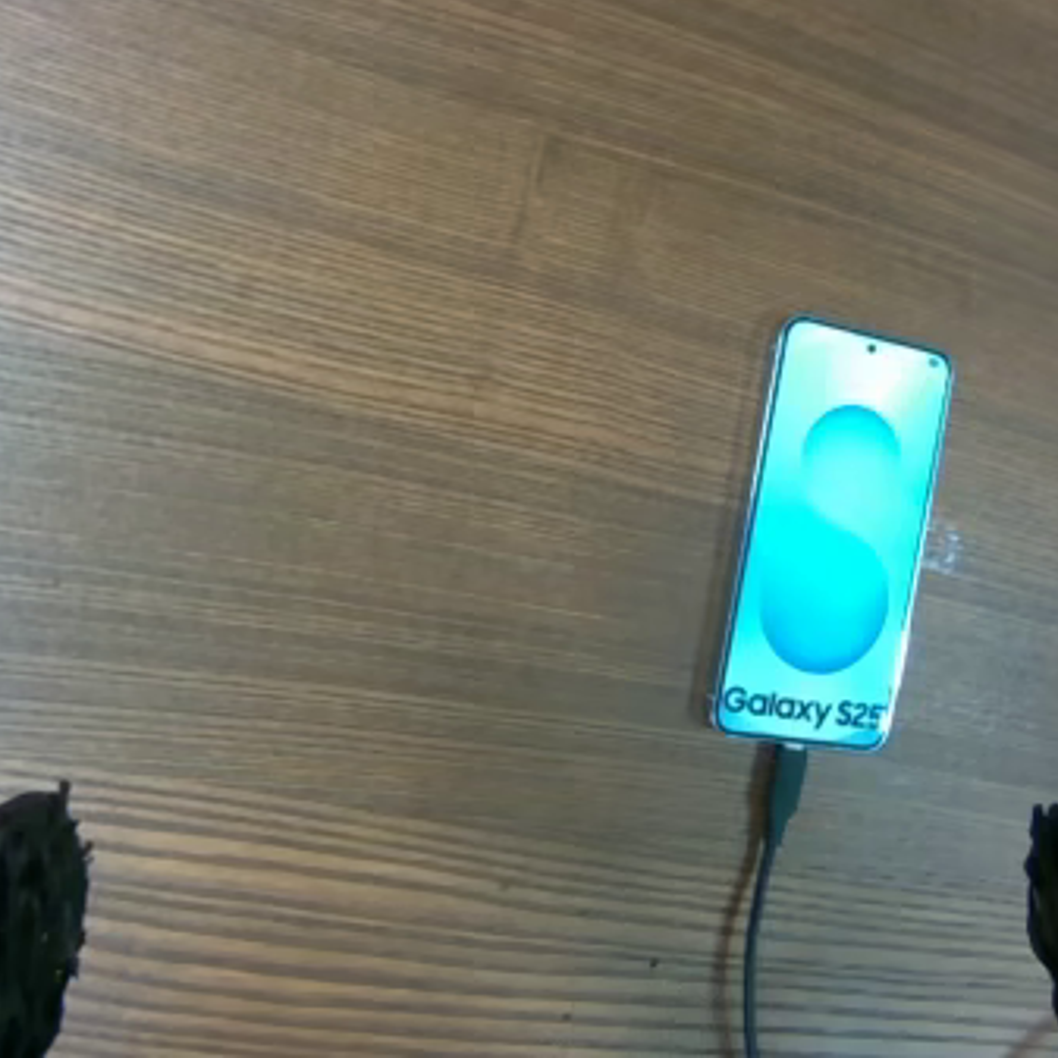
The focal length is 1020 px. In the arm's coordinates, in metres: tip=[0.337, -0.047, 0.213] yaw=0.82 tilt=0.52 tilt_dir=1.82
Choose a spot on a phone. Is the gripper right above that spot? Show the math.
Phone: at (814, 648)
Spot straight below the gripper: (348, 588)
Error right in the picture ≈ 0.158 m
Error up in the picture ≈ -0.023 m
Picture right, in the arm's axes = (cos(yaw), sin(yaw)) = (cos(0.82), sin(0.82)) = (0.682, 0.731)
Picture up, in the arm's axes = (-sin(yaw), cos(yaw)) = (-0.731, 0.682)
Move = error right × picture right + error up × picture up = 0.158 × (0.682, 0.731) + (-0.023) × (-0.731, 0.682) = (0.125, 0.100) m
Target = tip + move = (0.337, -0.047) + (0.125, 0.100) = (0.462, 0.053) m
Length of the move = √(0.125² + 0.100²) = 0.160 m
Lined up (within 0.02 m)? 0.160 ≥ 0.02, so no
